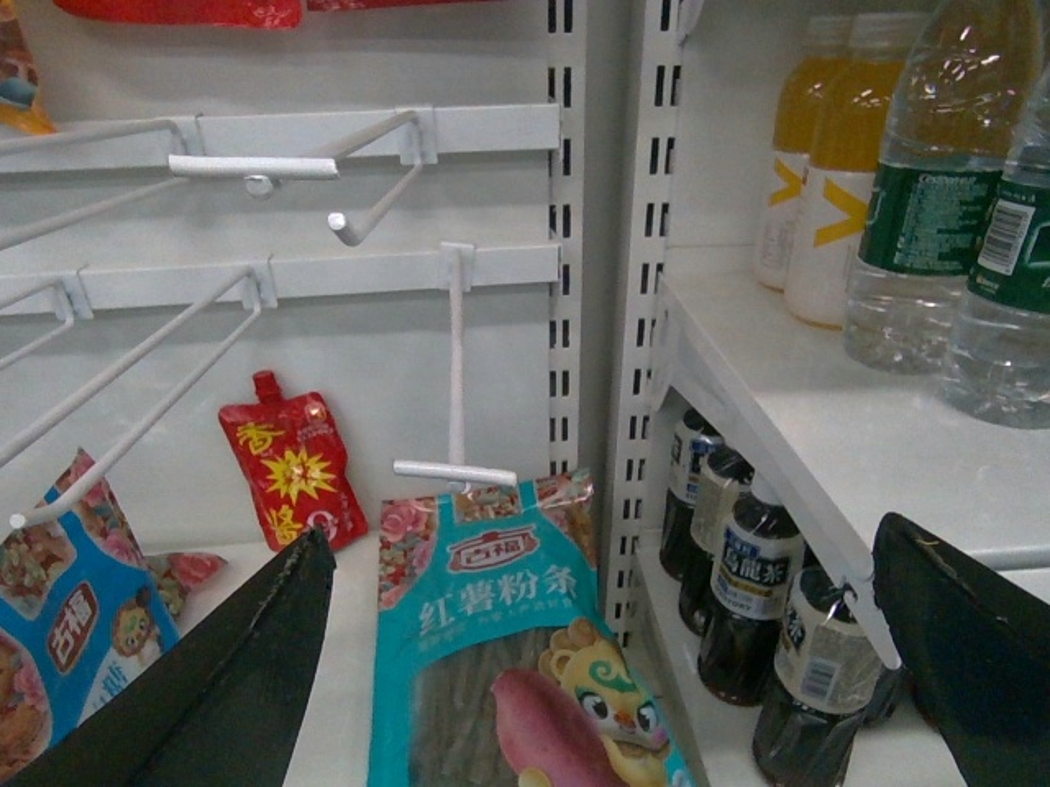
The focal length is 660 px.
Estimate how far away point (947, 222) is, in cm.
33.4
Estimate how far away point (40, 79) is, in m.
0.411
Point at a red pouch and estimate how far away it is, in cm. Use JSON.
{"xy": [292, 463], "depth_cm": 56.7}
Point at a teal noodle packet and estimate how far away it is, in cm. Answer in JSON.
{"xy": [491, 658], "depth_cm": 44.6}
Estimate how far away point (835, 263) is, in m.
0.413
